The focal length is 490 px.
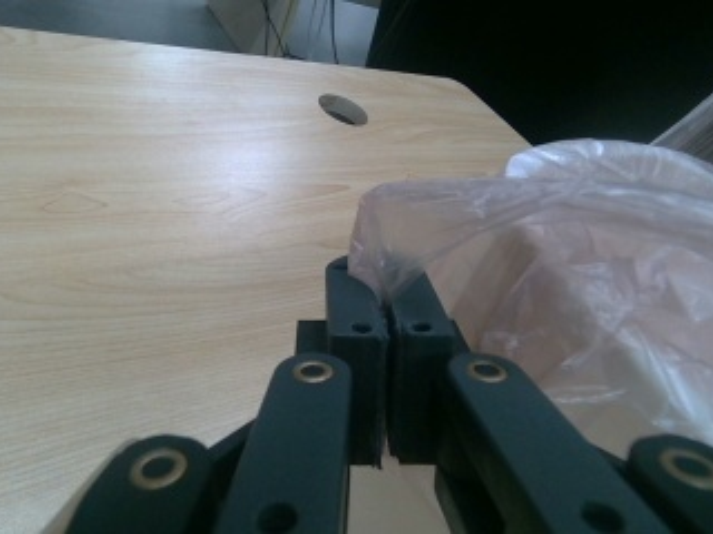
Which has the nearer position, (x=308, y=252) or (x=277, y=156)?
(x=308, y=252)

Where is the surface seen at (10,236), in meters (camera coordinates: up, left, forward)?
(0.014, 0.163, 0.215)

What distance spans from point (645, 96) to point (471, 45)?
0.446m

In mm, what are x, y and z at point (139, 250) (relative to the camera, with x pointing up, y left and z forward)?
(9, 112, 242)

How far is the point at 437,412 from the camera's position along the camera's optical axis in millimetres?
80

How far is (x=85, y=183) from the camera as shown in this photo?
0.256 metres

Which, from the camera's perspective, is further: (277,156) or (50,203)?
(277,156)

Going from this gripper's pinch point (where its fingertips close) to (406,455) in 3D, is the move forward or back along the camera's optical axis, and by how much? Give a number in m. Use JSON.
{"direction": "back", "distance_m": 0.031}

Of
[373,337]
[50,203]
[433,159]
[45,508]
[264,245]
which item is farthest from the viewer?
[433,159]

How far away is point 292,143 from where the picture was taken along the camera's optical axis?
0.372m

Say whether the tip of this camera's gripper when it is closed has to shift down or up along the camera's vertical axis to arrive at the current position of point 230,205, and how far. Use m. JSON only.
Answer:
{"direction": "up", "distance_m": 0.045}

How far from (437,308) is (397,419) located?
20 millimetres

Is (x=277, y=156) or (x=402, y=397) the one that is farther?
(x=277, y=156)

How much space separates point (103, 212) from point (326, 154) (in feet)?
0.599

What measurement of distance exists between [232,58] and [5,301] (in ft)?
1.019

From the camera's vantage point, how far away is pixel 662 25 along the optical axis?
97.0cm

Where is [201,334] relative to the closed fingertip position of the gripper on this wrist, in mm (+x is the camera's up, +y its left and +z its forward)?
(-25, 75, 110)

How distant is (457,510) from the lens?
7.0cm

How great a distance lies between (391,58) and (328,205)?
1233 mm

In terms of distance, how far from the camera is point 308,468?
2.09 inches

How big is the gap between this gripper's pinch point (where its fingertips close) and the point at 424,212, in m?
0.029

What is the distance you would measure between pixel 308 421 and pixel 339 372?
0.012 m

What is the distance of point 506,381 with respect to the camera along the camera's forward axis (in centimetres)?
7.1

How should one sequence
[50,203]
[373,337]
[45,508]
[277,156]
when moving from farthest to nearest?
1. [277,156]
2. [50,203]
3. [45,508]
4. [373,337]

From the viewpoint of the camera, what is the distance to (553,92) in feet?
3.788

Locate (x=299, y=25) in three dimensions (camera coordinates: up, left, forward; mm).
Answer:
(869, 206, 1722)

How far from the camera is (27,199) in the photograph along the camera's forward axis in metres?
0.233
